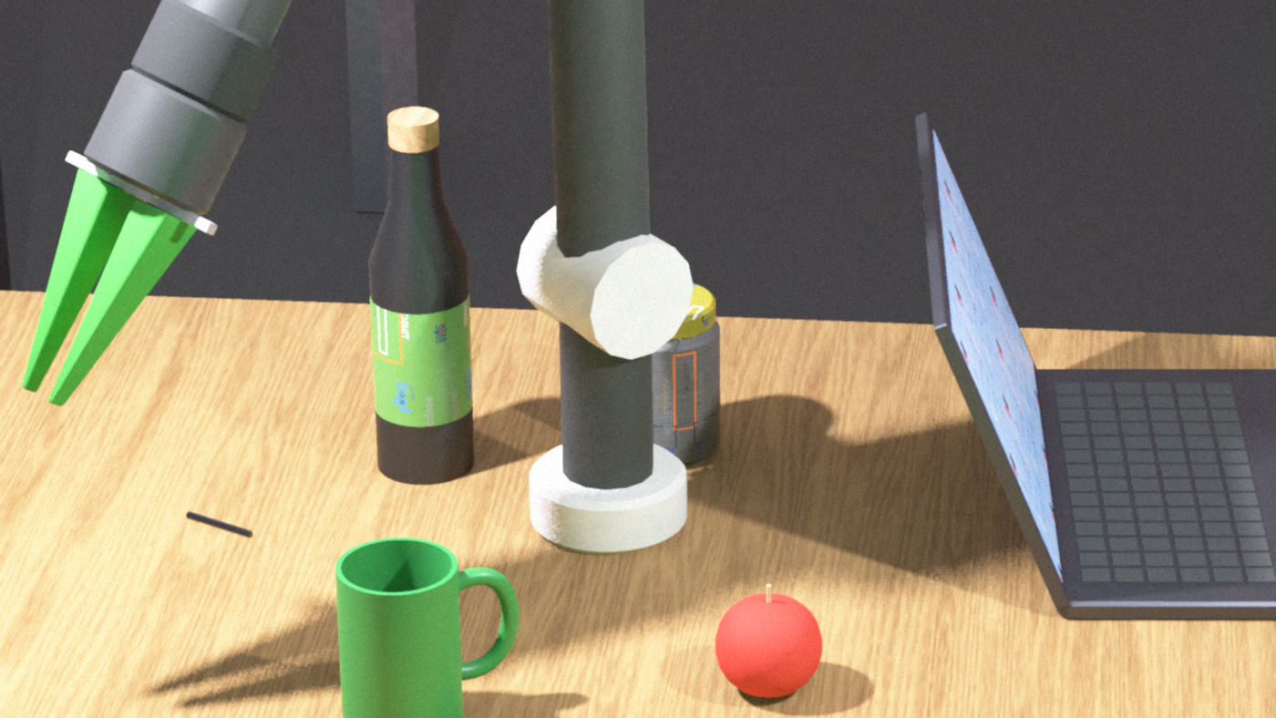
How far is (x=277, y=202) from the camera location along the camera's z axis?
5142 mm

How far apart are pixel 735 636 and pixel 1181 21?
11.352 ft

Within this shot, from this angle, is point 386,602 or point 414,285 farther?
point 414,285

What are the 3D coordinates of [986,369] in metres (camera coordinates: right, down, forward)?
(0.201, 0.006, 2.436)

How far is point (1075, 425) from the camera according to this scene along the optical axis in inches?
103.11

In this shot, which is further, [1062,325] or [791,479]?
[1062,325]

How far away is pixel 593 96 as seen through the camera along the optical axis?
7.842 ft

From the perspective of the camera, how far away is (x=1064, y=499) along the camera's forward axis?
8.302 feet

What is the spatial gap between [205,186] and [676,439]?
1.451ft

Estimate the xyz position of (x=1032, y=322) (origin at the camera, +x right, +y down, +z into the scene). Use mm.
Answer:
(448, -42, 4805)

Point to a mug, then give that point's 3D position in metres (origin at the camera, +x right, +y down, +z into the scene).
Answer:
[410, 629], at (-0.122, 0.145, 2.265)

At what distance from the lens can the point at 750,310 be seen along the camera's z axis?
4.843 metres

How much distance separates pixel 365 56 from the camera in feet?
16.460

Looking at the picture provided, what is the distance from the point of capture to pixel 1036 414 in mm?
2599

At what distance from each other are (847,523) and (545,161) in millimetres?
2748

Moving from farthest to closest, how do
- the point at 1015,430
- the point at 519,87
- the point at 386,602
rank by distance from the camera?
the point at 519,87, the point at 1015,430, the point at 386,602

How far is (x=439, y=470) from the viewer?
258.2cm

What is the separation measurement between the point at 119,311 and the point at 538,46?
3368 mm
